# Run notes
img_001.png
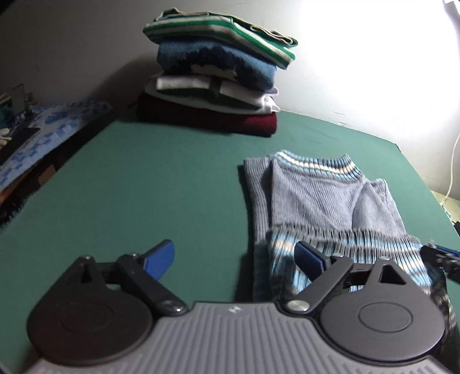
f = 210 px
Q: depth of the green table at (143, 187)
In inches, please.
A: 9.8 inches
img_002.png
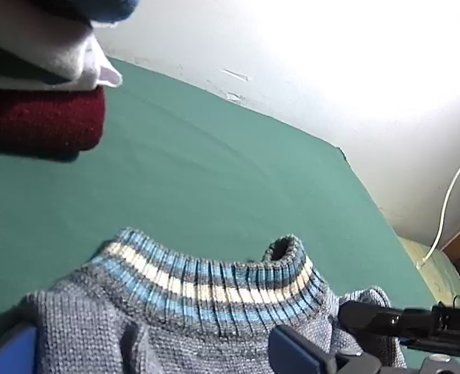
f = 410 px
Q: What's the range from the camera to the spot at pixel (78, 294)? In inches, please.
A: 6.3 inches
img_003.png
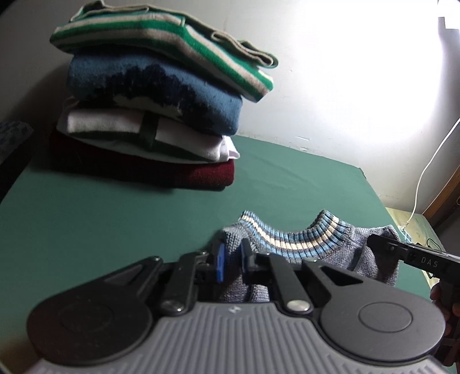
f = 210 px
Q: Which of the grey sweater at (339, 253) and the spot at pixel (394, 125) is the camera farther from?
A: the spot at pixel (394, 125)
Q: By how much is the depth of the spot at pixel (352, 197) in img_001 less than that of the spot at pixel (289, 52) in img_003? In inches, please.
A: 3.5 inches
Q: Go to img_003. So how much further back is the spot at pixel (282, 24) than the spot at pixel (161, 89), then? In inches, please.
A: 5.6 inches
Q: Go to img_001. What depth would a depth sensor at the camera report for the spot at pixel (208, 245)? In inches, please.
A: 8.0 inches
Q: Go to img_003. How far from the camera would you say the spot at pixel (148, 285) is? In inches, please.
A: 2.7 inches
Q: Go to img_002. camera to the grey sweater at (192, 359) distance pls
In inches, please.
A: 6.9 inches
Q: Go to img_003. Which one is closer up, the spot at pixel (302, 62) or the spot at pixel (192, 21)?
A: the spot at pixel (192, 21)
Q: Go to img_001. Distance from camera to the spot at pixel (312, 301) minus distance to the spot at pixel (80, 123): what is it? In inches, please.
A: -13.2 inches
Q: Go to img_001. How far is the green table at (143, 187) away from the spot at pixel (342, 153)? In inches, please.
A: 15.2 inches
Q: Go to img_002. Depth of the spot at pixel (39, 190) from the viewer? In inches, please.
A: 8.1 inches
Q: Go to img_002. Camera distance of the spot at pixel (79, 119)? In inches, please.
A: 8.8 inches
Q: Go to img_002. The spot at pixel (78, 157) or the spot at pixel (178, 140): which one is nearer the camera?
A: the spot at pixel (78, 157)
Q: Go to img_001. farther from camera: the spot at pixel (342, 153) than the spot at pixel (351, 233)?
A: yep
